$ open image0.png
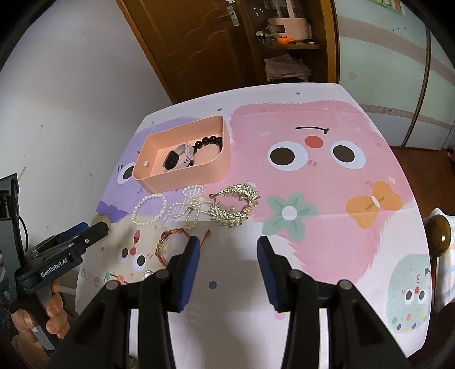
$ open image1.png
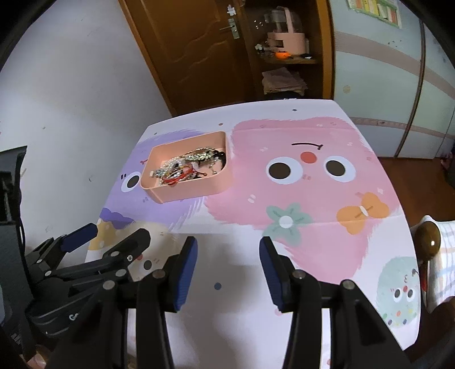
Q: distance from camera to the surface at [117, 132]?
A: Approx. 901 millimetres.
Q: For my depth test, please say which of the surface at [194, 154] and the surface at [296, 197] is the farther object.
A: The surface at [194, 154].
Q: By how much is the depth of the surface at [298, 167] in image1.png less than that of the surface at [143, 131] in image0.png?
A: 169 millimetres.
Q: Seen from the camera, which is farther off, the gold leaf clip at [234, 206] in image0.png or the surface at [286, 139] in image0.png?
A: The surface at [286, 139] in image0.png.
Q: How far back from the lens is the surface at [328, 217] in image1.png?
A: Approx. 231 millimetres.
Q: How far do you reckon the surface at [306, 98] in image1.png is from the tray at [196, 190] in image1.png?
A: Approx. 1113 millimetres.
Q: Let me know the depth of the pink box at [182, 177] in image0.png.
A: Approx. 264 millimetres.
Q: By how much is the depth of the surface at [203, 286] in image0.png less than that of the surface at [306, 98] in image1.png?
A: 774 millimetres.
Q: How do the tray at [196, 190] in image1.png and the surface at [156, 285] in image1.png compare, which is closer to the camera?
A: The surface at [156, 285] in image1.png.
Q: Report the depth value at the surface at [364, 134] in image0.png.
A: Approx. 248 millimetres.
